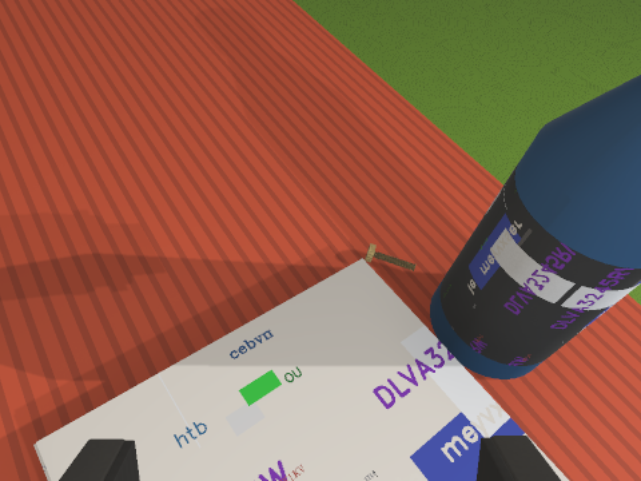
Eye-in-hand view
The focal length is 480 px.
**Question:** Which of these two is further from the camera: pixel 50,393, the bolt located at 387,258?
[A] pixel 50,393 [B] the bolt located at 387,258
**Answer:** [B]

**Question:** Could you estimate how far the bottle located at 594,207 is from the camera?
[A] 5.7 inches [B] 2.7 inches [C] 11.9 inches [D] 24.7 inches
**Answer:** [A]

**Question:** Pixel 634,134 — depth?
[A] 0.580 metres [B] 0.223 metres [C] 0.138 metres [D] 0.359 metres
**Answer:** [C]

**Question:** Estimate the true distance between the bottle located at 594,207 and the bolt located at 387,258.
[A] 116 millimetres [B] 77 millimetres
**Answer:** [A]

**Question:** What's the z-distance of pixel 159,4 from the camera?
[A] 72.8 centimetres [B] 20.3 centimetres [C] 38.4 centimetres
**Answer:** [C]

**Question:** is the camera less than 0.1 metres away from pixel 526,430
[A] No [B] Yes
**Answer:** [A]

